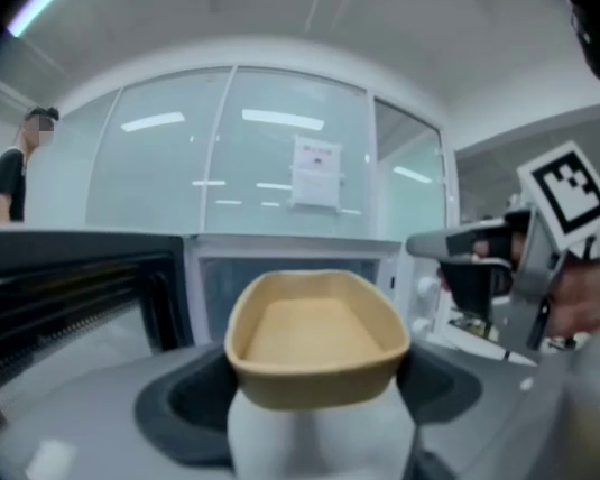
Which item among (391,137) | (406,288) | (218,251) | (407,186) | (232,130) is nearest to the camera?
(218,251)

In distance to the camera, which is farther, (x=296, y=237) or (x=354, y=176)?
(x=354, y=176)

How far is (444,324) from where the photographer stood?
1247mm

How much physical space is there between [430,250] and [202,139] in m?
1.315

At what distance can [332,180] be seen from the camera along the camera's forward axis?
1.093 metres

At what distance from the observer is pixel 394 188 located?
1.503m

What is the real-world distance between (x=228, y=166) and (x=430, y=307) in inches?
46.22

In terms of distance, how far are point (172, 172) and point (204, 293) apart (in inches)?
44.01

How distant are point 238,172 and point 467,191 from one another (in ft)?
16.628

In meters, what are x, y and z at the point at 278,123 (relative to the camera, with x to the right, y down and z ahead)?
(-0.154, -0.786, 1.046)

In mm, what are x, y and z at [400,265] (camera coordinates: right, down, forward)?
(177, 42, 263)

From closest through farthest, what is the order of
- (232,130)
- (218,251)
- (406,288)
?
(218,251), (406,288), (232,130)

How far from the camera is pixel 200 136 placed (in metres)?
0.968

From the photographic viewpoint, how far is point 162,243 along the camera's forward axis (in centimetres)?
15.1

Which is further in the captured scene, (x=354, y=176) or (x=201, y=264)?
(x=354, y=176)

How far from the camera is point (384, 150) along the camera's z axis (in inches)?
50.32

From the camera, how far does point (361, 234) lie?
1123 millimetres

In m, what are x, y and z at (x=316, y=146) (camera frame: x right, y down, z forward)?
(0.104, -0.636, 1.079)

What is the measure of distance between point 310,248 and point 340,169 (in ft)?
3.382

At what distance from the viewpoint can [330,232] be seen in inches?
42.96

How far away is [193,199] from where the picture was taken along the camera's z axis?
3.150ft

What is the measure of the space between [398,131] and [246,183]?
4.675 ft

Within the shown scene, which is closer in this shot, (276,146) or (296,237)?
(296,237)
